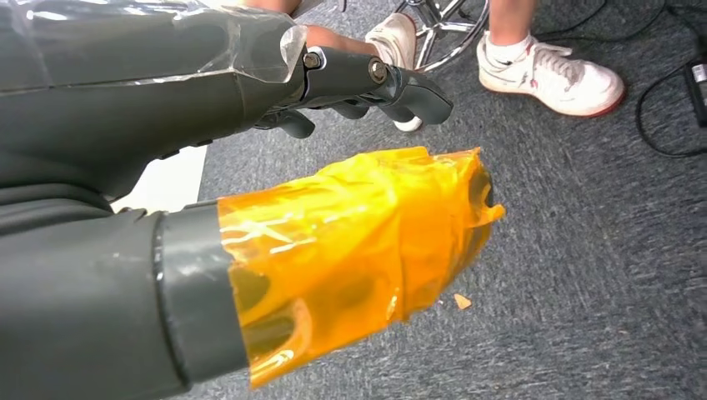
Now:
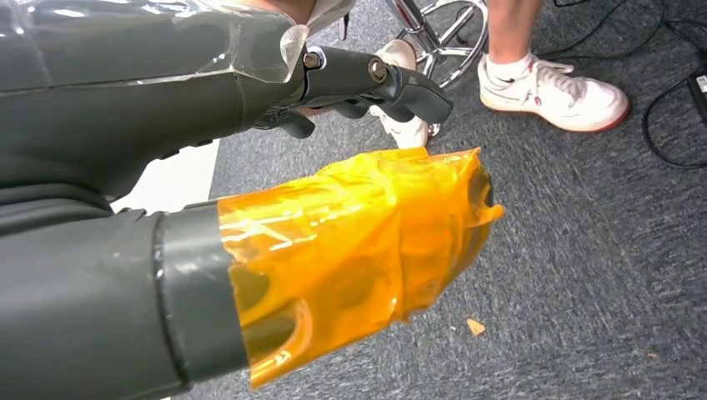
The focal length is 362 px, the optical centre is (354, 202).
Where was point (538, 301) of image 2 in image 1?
[522, 279]
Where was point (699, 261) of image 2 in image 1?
[676, 247]
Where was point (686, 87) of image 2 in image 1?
[682, 75]
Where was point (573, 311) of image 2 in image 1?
[554, 289]
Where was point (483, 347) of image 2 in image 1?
[468, 321]
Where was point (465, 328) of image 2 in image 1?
[452, 303]
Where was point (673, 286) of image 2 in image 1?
[648, 269]
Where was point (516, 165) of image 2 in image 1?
[510, 146]
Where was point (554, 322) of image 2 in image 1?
[535, 300]
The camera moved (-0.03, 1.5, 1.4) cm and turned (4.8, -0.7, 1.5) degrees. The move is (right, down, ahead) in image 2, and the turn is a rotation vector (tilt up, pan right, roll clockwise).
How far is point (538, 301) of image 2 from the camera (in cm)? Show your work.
Match in image 1: (522, 279)
Lens distortion: small
With the camera's turn undone = (522, 279) rotated by (-4.8, 0.7, -1.5) degrees = (533, 307)
Parallax in y = 307 - 301 = 6 px, too small to triangulate
Depth: about 60.7 cm
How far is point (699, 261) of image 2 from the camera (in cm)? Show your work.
Match in image 1: (676, 247)
Lens distortion: small
With the camera's turn undone = (676, 247) rotated by (-4.8, 0.7, -1.5) degrees = (690, 270)
Parallax in x = 690 - 699 = -9 px, too small to triangulate
Depth: about 49.9 cm
